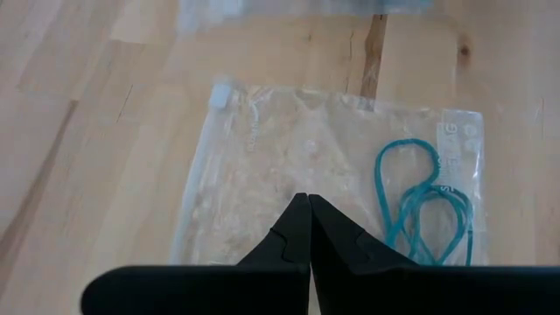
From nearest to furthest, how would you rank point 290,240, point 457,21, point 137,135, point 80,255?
1. point 290,240
2. point 80,255
3. point 137,135
4. point 457,21

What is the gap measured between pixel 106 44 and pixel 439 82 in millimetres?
212

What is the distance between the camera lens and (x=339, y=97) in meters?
0.168

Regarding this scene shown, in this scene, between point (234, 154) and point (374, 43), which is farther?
point (374, 43)

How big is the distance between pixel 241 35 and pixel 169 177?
10.1 centimetres

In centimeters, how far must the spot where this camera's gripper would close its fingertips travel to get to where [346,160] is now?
5.5

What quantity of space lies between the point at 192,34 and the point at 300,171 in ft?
0.379

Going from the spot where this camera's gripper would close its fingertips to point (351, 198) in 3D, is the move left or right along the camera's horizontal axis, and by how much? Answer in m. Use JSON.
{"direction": "right", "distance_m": 0.026}

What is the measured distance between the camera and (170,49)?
18.0 centimetres

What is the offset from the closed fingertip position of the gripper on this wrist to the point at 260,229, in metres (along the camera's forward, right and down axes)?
(0.035, -0.021, 0.016)

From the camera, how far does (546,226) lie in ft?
0.471

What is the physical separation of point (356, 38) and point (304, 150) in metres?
0.084

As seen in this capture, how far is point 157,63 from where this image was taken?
0.177 meters

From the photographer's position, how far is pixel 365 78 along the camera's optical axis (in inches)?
6.75

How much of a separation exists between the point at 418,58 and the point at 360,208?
0.340 feet

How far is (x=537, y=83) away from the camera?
0.170m

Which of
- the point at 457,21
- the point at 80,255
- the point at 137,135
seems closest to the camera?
the point at 80,255

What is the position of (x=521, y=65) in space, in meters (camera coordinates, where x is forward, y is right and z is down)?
(0.174, 0.148, -0.059)

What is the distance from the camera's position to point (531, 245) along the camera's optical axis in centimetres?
14.1

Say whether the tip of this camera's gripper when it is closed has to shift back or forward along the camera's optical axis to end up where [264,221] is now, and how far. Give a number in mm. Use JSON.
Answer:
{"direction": "forward", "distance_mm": 36}

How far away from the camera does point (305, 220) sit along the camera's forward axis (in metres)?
0.081

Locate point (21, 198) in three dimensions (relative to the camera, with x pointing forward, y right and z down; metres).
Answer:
(0.151, -0.141, 0.020)

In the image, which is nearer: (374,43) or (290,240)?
(290,240)

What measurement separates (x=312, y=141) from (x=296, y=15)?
3.57 inches

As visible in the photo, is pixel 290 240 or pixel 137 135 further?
pixel 137 135

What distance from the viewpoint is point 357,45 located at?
0.179 meters

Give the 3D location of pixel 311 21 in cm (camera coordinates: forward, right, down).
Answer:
(18.6, 1.9, -9.1)
